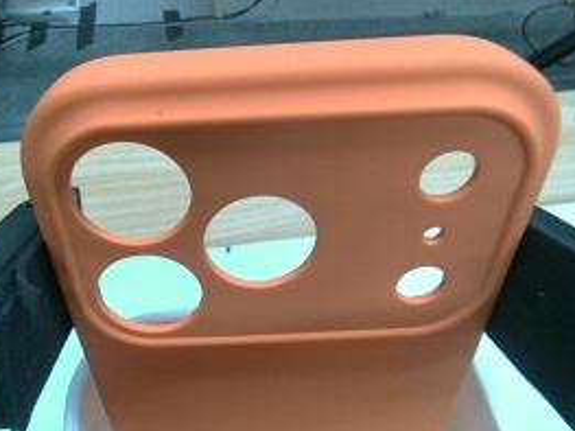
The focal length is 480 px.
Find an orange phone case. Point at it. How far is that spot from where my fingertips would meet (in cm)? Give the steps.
Where the fingertips would meet: pixel (263, 218), depth ~ 11.2 cm
Orange phone case: pixel (302, 379), depth ~ 9.1 cm
Forward = object depth - fingertip depth = 9.1 - 11.2 = -2.1 cm
Right of the fingertips ~ 0.6 cm
Down from the fingertips ~ 3.1 cm
Distance = sqrt(forward**2 + right**2 + down**2) = sqrt((-2.1)**2 + 0.6**2 + 3.1**2) = 3.8 cm
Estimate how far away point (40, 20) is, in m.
1.480
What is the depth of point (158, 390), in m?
0.093
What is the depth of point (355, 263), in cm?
7.7
